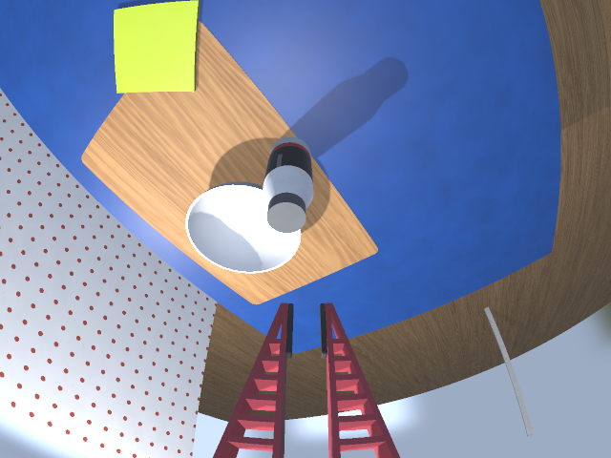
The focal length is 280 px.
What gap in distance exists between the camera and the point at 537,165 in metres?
0.296

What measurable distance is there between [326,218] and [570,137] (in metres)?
1.603

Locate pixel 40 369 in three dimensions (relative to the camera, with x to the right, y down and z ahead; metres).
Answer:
(-0.530, 0.282, 0.339)

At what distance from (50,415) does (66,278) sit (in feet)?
1.033

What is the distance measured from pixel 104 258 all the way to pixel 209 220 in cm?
49.4

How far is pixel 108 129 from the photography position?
26.0 centimetres

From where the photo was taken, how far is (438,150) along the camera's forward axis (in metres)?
0.291

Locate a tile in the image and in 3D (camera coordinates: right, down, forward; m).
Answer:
(157,47), at (-0.141, -0.173, 0.205)

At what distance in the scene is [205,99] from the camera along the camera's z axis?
251mm

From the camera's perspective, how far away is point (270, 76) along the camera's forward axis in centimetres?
24.0

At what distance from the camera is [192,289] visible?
0.859m

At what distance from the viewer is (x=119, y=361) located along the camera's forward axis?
524 millimetres

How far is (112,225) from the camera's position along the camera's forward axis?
2.185 ft

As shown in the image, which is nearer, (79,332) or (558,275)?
(79,332)

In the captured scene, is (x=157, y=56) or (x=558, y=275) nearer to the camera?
(x=157, y=56)

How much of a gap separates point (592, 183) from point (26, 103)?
96.46 inches

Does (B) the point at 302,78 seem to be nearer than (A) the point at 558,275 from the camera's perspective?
Yes

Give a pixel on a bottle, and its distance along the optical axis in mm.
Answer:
[288, 184], 220 mm

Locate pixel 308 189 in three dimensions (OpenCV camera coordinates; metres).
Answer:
(0.003, -0.032, 0.231)

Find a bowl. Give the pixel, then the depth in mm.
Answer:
[238, 230], 360 mm
